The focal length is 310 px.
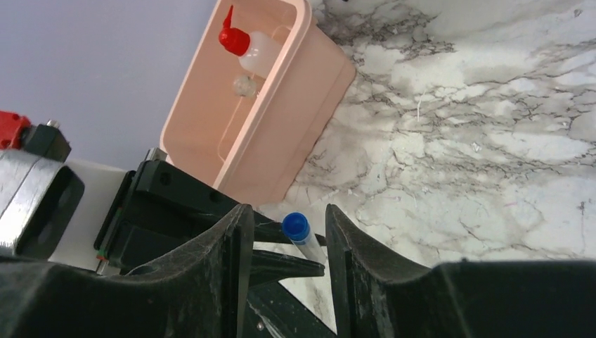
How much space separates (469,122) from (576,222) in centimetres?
12.8

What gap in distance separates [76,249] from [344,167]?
32.3 cm

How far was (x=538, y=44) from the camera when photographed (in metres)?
0.293

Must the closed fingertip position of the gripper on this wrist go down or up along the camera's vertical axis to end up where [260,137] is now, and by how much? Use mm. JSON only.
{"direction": "up", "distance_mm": 59}

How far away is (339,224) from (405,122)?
299mm

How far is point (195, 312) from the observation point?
7.0 cm

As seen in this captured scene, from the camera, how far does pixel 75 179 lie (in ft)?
0.494

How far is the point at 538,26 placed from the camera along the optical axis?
29.5 centimetres

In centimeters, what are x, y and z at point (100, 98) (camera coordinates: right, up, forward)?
(-42.2, 15.2, 63.8)

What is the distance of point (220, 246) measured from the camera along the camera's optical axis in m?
0.092

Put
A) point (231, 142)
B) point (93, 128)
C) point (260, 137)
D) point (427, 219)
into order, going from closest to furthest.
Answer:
point (427, 219), point (260, 137), point (231, 142), point (93, 128)

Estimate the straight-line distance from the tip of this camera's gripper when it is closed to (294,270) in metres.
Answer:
0.064

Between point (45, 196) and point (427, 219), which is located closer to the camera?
point (45, 196)

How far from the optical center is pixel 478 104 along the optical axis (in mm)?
321

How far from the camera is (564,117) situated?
0.890 ft

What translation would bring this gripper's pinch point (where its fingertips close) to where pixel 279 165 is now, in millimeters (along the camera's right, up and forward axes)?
(-24, 27, 286)

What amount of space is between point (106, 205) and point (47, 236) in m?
0.035

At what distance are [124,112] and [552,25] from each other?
2.437ft

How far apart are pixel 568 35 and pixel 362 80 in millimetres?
219

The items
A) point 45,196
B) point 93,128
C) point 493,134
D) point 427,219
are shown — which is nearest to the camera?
point 45,196

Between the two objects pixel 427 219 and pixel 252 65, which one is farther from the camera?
pixel 252 65

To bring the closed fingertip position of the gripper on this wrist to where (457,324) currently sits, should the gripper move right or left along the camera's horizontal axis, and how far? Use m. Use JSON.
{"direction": "right", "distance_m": 0.022}

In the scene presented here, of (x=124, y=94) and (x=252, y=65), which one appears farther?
(x=124, y=94)

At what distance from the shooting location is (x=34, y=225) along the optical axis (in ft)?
0.418

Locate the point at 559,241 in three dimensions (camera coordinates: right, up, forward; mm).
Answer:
(224, -61, 260)

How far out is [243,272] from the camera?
0.402 ft

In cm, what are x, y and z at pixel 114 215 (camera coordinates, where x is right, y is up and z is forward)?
(-10.7, -2.6, 17.4)
